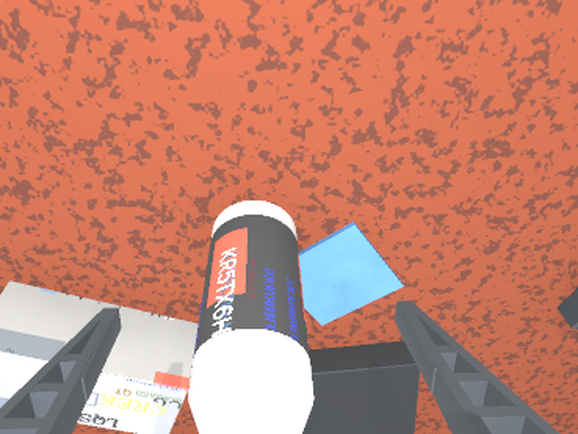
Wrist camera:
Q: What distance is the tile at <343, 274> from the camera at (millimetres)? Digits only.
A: 312
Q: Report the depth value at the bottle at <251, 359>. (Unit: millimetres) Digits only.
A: 181
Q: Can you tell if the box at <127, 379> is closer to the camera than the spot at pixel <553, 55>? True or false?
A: False
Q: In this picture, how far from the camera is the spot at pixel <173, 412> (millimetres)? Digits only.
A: 309
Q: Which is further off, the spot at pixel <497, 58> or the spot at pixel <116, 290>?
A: spot at pixel <116, 290>
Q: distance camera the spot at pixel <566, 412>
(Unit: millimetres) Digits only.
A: 436
